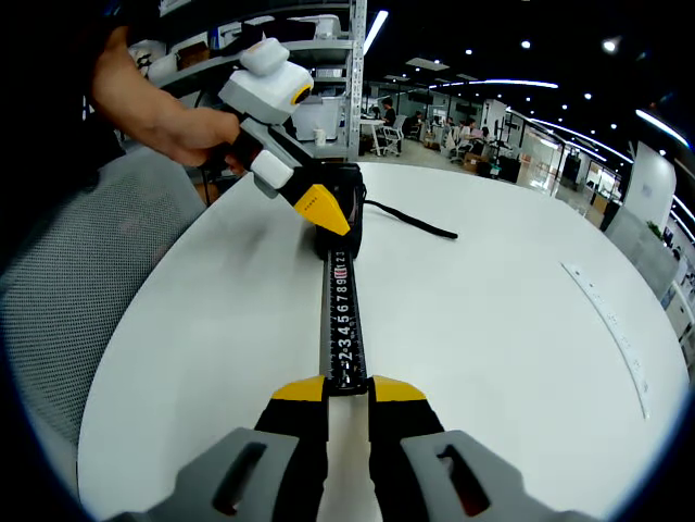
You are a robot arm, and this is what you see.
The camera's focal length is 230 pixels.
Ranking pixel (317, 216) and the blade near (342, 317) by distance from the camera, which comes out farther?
That's pixel (317, 216).

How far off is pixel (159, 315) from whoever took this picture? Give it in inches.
Estimated at 6.1 in.

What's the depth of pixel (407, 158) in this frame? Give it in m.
Estimated at 3.897 m.

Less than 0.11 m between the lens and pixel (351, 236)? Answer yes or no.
No.

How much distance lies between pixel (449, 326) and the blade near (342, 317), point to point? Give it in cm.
approx 8.6 cm

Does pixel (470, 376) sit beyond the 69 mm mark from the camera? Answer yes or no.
Yes.

